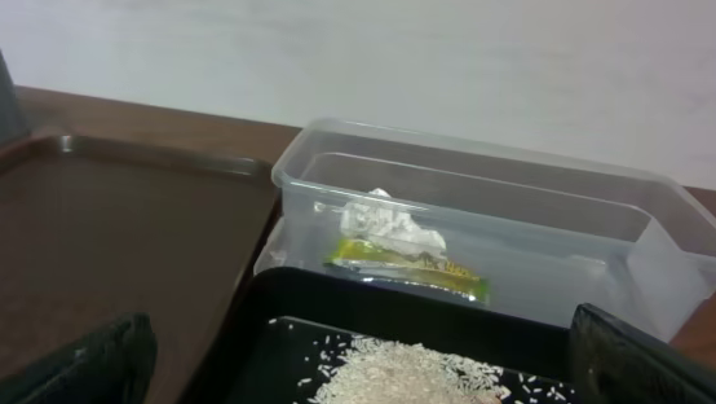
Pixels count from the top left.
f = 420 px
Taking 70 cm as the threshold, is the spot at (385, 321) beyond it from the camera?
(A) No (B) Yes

(A)

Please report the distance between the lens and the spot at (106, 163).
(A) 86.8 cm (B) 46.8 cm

(B)

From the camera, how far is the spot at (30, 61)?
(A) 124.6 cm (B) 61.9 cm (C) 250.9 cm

(B)

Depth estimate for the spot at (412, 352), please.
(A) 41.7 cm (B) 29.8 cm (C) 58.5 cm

(B)

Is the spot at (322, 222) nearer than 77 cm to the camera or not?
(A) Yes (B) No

(A)

